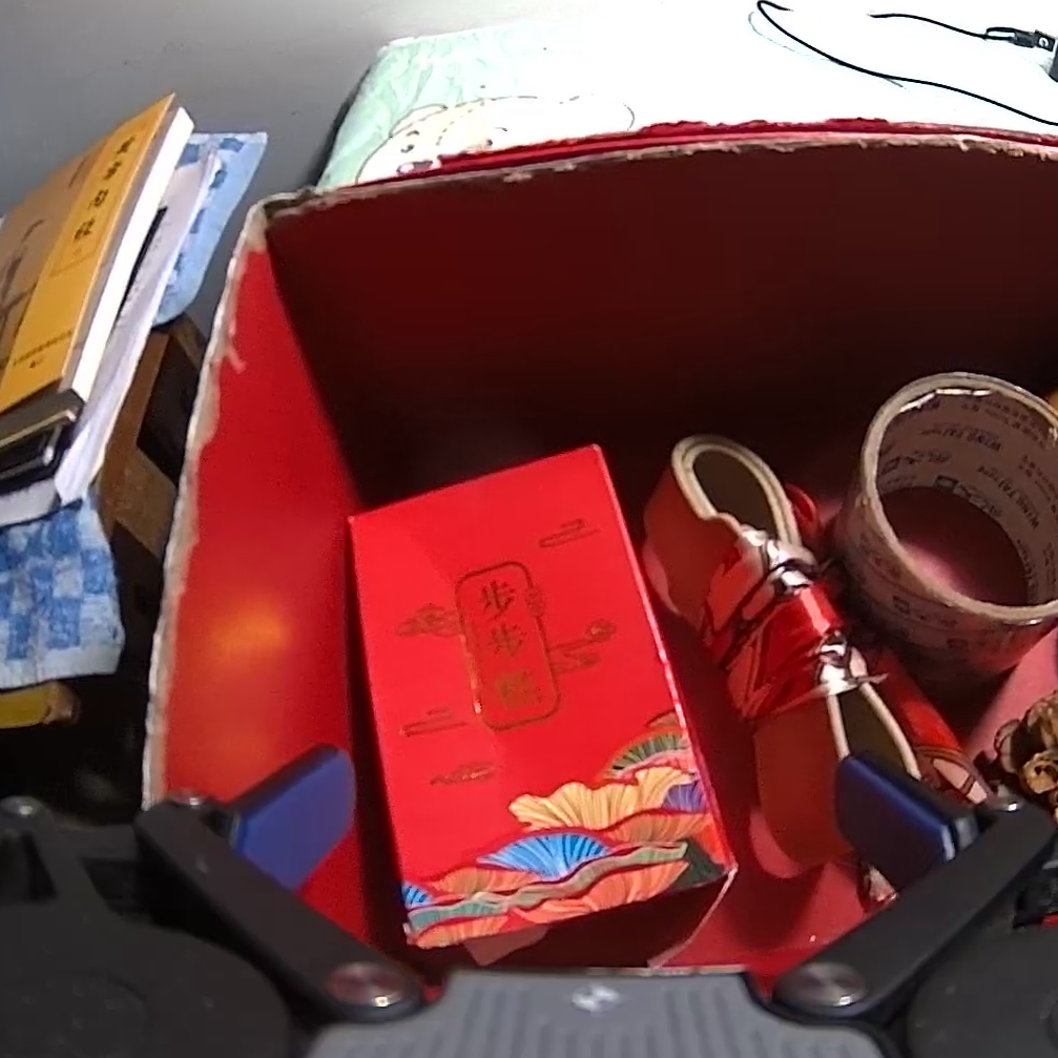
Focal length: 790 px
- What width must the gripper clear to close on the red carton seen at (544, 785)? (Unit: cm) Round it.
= 8
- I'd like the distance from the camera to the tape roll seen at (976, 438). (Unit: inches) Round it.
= 9
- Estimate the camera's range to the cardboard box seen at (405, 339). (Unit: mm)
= 216
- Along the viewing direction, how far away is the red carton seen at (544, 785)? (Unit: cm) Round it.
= 19
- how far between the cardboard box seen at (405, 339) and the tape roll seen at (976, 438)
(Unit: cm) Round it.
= 19
